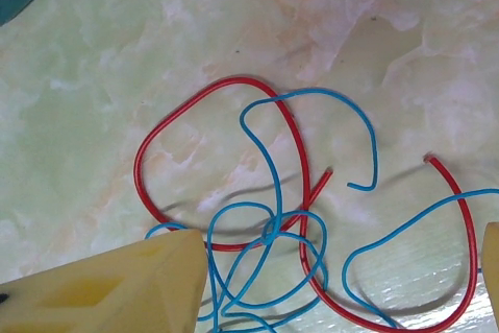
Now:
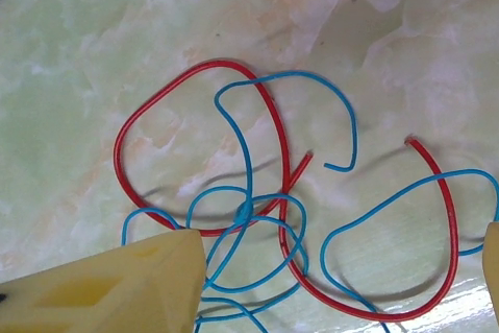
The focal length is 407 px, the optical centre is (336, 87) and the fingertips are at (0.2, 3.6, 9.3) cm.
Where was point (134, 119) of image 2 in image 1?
[154, 135]
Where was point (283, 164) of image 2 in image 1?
[304, 181]
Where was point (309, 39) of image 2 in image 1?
[329, 56]
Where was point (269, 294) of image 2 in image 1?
[289, 308]
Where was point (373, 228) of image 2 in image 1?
[393, 244]
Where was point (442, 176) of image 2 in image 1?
[462, 196]
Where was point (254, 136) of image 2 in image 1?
[275, 152]
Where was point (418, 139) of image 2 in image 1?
[437, 157]
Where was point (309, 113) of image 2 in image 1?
[329, 130]
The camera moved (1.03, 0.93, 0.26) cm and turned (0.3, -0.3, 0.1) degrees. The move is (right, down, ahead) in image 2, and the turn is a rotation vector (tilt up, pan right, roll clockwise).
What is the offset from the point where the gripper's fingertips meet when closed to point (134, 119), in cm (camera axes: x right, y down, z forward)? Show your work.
In image 1: (154, 135)
Lens distortion: small
Without the rotation = (154, 135) rotated by (-0.3, 0.3, -0.1) degrees = (157, 137)
Disparity in x = 157 - 134 = 23 px
Pixels from centre = 157 - 336 = -179 px
Depth = (focal length × move right - pixels from centre × move ahead) / disparity = (407 × 1.03 - (-179) × 0.26) / 23 = (419.21 - (-46.54)) / 23 = 465.75 / 23 = 20.2 cm
Right of the camera = (x - centre x) × depth / focal length = (134 - 336) × 20.2 / 407 = -10.0 cm
Down from the camera = (y - centre y) × depth / focal length = (119 - 87) × 20.2 / 407 = 1.6 cm
From the fingertips = (right, down, depth) - fingertips = (-10.0, 1.6, 20.2) - (0.2, 3.6, 9.3) = (-10.2, -2.0, 10.9) cm
Between the fingers? no
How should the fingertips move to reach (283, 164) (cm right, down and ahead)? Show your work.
In image 1: (304, 181)
Lens distortion: small
Without the rotation = (304, 181) rotated by (-0.3, 0.3, -0.1) degrees = (306, 183)
Disparity in x = 306 - 283 = 23 px
Pixels from centre = 306 - 336 = -30 px
Depth = (focal length × move right - pixels from centre × move ahead) / disparity = (407 × 1.03 - (-30) × 0.26) / 23 = (419.21 - (-7.8)) / 23 = 427.01 / 23 = 18.6 cm
Right of the camera = (x - centre x) × depth / focal length = (283 - 336) × 18.6 / 407 = -2.4 cm
Down from the camera = (y - centre y) × depth / focal length = (164 - 87) × 18.6 / 407 = 3.5 cm
From the fingertips = (right, down, depth) - fingertips = (-2.4, 3.5, 18.6) - (0.2, 3.6, 9.3) = (-2.6, -0.1, 9.3) cm
Between the fingers? no
